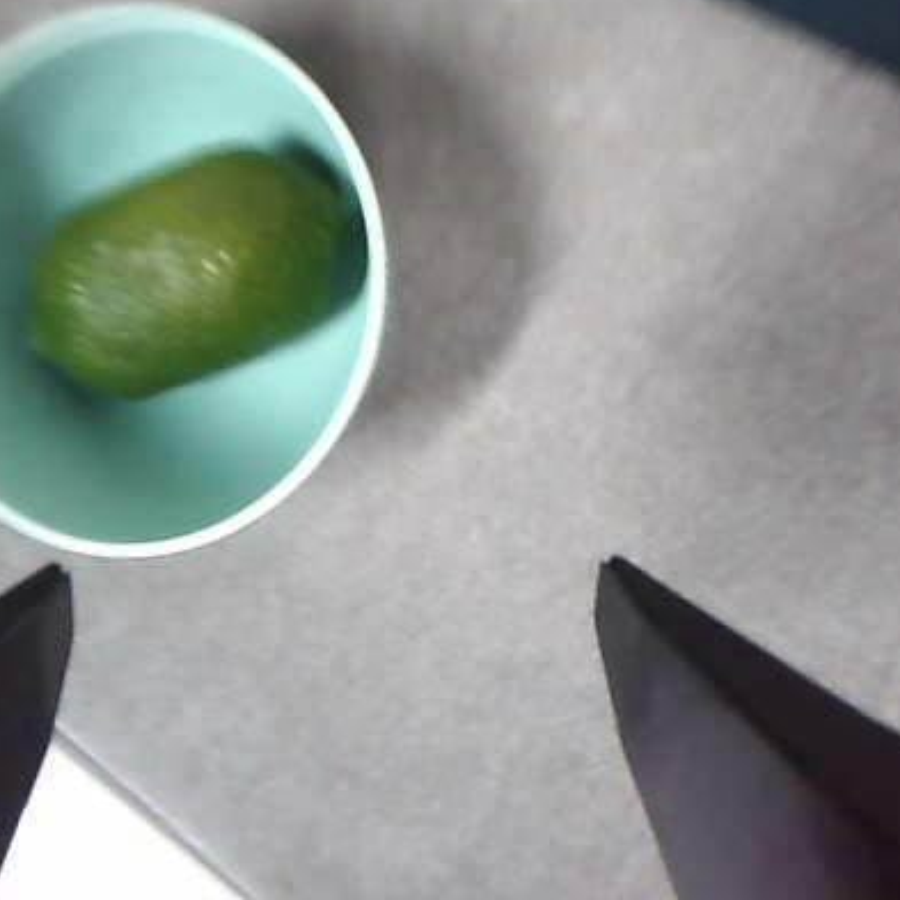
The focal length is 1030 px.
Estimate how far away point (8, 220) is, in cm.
26.1
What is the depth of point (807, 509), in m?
0.24
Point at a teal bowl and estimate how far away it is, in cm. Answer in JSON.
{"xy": [106, 92], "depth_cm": 25.0}
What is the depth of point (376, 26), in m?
0.27
